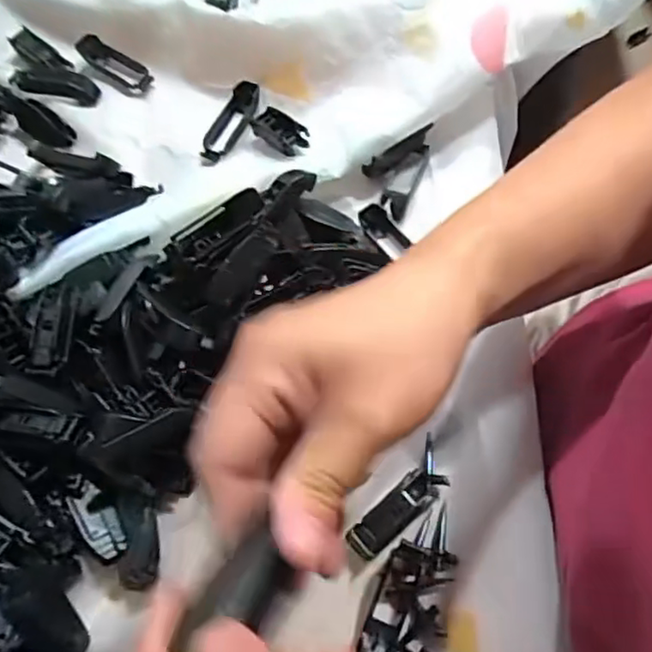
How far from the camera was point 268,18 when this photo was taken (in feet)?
1.263

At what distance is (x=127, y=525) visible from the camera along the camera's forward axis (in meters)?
0.305

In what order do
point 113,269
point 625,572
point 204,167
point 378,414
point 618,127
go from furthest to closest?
1. point 204,167
2. point 113,269
3. point 618,127
4. point 625,572
5. point 378,414

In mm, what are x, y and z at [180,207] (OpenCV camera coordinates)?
(-82, -67, 355)

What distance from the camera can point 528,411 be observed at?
322 millimetres

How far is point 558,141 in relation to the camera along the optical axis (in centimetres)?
27.8

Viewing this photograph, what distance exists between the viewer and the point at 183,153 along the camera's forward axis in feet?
1.324

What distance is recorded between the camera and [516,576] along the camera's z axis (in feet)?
0.969

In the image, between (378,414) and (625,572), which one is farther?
(625,572)

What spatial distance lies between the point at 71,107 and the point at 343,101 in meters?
0.177

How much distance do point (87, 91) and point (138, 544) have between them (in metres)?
0.287

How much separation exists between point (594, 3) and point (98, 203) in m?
0.315

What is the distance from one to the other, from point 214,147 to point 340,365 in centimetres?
25.1

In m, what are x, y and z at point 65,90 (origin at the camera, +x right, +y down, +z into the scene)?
(-0.168, -0.152, 0.408)

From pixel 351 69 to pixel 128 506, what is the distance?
10.96 inches

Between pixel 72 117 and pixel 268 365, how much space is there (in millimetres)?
301

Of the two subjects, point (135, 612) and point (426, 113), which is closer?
point (135, 612)

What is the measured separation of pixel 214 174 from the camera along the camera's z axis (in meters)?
0.385

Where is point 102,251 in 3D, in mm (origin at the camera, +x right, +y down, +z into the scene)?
(-122, -41, 346)

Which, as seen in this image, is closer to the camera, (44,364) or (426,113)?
(44,364)

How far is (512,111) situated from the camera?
46.8 centimetres

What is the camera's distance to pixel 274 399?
19.2 centimetres

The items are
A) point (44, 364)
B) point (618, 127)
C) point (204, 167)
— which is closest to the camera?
point (618, 127)
